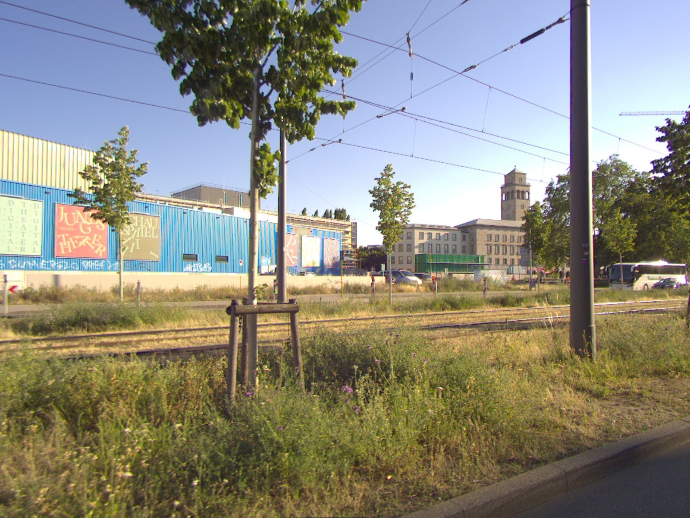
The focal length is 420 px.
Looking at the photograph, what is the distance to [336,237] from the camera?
6941cm

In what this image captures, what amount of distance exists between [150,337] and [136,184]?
6551 mm

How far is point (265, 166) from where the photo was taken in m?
4.12

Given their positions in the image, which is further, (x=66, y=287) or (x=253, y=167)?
(x=66, y=287)

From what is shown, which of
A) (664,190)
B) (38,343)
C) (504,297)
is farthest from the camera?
(504,297)

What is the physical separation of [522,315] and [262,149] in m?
13.5

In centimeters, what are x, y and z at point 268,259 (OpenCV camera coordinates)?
(-1016, 2, 5617)

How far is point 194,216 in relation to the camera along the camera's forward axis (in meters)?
46.4

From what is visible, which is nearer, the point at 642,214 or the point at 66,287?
the point at 66,287

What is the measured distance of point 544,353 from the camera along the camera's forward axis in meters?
7.54

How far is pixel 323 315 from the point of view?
14727mm

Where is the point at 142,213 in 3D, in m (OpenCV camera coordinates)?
(-19.91, -4.26, 41.14)

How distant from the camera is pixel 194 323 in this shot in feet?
40.0

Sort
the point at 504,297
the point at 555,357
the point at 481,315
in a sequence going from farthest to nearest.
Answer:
1. the point at 504,297
2. the point at 481,315
3. the point at 555,357

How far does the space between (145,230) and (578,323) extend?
4189 cm

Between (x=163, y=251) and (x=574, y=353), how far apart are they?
4263 centimetres

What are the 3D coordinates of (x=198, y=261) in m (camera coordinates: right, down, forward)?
(-16.34, 0.32, 46.79)

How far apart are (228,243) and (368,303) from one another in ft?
116

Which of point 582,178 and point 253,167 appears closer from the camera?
point 253,167

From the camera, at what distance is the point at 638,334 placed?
7.59 meters

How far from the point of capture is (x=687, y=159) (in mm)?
9677

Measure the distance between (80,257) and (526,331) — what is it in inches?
1497

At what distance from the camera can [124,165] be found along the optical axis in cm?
1416
